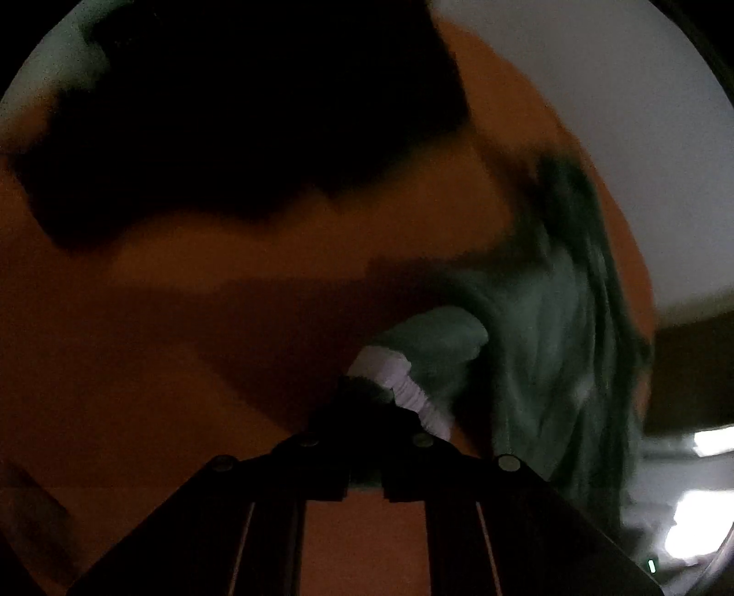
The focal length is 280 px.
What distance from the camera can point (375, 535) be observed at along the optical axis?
146 mm

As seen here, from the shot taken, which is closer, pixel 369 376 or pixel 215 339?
pixel 369 376

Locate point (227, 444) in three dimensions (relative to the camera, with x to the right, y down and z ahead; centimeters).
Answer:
(-7.6, 7.5, 13.0)

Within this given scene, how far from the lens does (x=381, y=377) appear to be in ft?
0.331

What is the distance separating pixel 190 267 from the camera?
141 mm

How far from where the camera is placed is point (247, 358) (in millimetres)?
145

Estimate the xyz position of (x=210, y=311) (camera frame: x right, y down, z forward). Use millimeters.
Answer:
(-86, 2, 142)

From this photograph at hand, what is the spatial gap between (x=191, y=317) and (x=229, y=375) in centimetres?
3.9

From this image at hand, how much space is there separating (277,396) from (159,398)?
71 millimetres

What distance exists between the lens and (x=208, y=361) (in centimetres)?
13.6

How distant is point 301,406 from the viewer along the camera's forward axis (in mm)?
151

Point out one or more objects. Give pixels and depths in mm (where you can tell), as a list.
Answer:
- garment (551, 330)
- orange cover (138, 344): 121 mm

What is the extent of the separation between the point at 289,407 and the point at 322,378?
0.026 metres

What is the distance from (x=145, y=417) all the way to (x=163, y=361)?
36 millimetres

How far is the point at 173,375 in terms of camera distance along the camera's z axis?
12.6 centimetres

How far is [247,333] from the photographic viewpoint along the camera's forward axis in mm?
148

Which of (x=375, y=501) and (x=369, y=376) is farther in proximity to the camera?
(x=375, y=501)
